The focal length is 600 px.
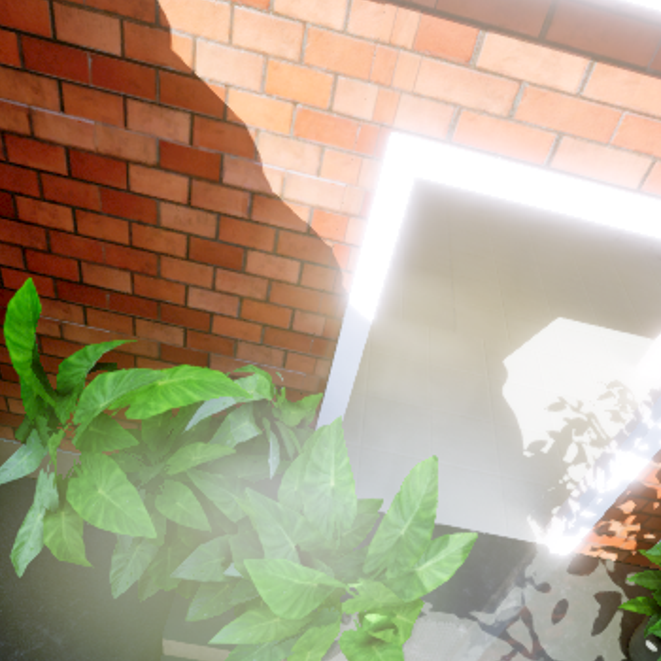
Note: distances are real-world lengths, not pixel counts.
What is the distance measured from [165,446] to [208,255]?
0.86m

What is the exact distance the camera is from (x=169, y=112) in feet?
7.72

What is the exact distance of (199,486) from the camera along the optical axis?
2.15 metres

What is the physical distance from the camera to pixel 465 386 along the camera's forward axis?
15.7 feet

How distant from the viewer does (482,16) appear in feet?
6.73

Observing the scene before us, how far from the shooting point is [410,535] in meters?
1.66

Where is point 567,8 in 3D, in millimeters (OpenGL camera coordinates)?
(751, 995, -2012)

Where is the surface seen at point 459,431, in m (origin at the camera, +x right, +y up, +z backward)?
(0.96, -0.76, -4.35)

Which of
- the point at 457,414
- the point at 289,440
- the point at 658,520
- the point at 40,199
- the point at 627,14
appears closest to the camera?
the point at 627,14

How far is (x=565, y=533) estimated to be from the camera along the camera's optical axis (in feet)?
11.5

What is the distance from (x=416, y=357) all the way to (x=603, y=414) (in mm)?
1604

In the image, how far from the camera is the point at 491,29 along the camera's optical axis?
6.79ft

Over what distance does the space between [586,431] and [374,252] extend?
2990 millimetres

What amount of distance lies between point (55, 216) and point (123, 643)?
2180 mm

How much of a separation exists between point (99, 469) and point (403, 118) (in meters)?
1.58

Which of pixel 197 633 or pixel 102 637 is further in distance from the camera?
pixel 102 637

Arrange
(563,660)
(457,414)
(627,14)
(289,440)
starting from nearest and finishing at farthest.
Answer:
(627,14) < (289,440) < (563,660) < (457,414)

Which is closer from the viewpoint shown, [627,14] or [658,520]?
[627,14]

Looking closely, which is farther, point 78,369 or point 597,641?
point 597,641

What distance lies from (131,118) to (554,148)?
1.56m

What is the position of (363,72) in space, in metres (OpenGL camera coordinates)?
(0.12, 0.86, -2.19)

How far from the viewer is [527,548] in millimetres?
3626

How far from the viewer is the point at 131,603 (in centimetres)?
327
